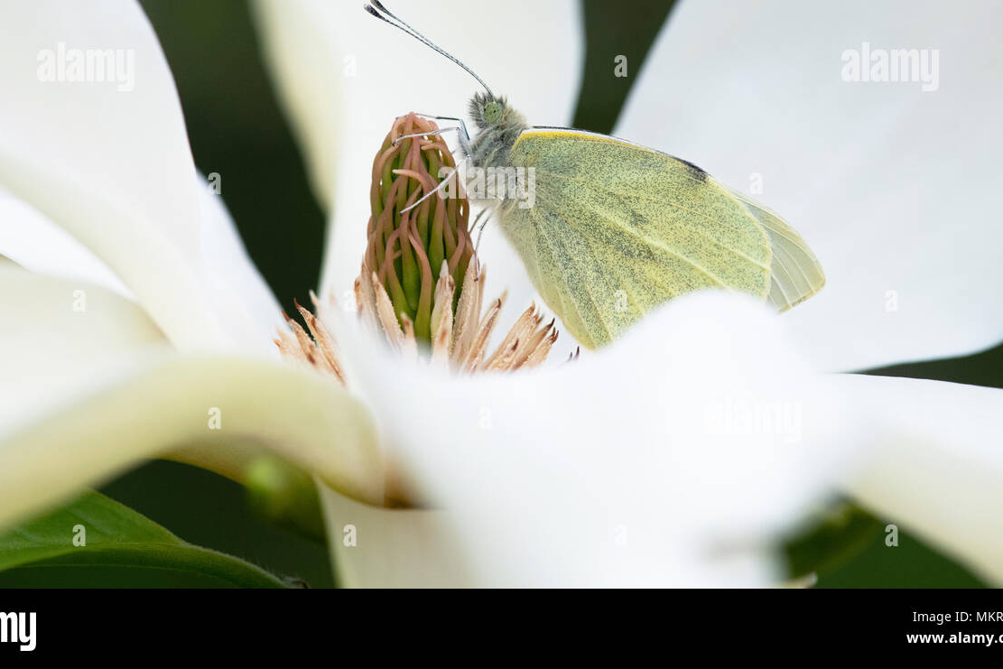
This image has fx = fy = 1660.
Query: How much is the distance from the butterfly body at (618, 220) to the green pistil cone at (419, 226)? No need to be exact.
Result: 0.02 metres
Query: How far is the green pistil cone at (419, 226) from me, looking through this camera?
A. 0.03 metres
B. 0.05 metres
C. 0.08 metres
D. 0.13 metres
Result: D. 0.13 metres
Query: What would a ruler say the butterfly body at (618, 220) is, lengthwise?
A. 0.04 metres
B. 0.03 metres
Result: A. 0.04 metres
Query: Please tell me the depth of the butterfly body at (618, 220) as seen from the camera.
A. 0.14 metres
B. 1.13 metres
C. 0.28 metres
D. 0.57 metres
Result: A. 0.14 metres
